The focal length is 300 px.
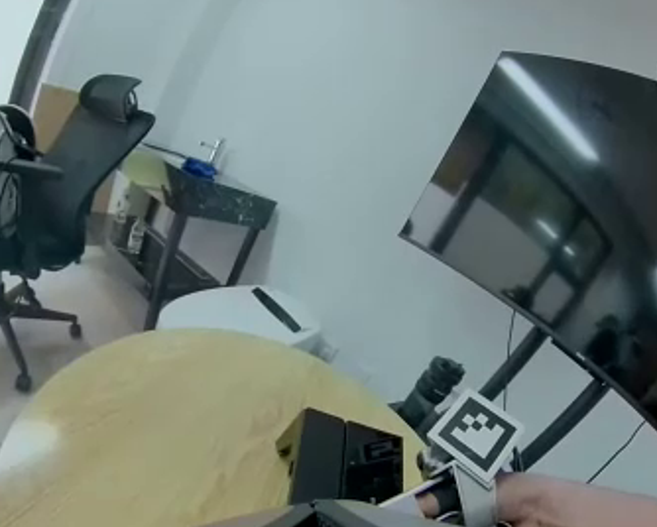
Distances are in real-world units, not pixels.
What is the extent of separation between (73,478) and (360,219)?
3.611 feet

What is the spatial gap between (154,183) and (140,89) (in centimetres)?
84.5

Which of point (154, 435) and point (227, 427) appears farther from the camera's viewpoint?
point (227, 427)

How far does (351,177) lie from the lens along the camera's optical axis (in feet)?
3.826

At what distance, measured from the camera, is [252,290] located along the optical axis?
1.134 meters

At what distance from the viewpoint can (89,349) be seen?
0.964m

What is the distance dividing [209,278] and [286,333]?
25.26 inches

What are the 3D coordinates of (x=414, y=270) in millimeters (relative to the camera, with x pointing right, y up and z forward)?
(301, -18, 1045)

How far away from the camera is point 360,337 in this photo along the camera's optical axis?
3.672ft

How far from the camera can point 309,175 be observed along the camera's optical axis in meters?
1.245

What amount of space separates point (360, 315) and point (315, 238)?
0.360 metres

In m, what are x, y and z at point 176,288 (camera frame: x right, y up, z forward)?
(-0.654, -0.084, 1.185)

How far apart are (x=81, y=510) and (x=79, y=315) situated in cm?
138.4

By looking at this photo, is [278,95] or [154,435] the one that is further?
[278,95]

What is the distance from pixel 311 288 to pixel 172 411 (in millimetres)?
976

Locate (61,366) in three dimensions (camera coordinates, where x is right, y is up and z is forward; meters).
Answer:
(-0.997, -0.328, 0.810)

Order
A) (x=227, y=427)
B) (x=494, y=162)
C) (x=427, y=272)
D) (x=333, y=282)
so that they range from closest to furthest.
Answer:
(x=227, y=427)
(x=494, y=162)
(x=427, y=272)
(x=333, y=282)

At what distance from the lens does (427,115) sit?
3.442ft

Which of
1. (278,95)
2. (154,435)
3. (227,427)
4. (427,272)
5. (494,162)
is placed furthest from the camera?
(278,95)

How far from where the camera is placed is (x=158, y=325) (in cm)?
78.4

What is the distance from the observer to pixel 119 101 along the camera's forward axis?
2.825ft

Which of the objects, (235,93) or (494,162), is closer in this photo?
(494,162)

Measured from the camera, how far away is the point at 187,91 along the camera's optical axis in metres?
1.594
